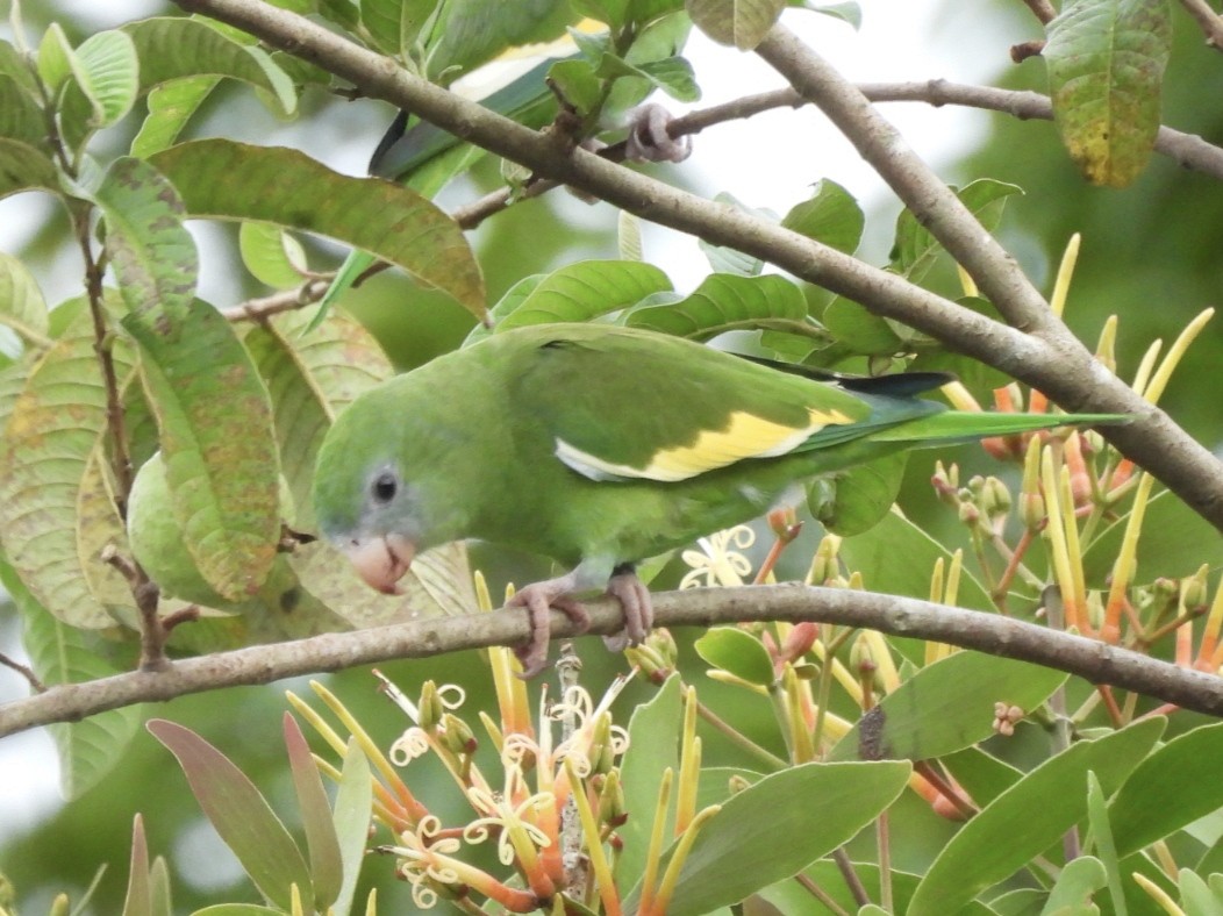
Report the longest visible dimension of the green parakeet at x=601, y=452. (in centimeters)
23 cm
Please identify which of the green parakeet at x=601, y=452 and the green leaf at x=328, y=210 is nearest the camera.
the green leaf
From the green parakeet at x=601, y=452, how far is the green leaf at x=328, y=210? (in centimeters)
15 cm
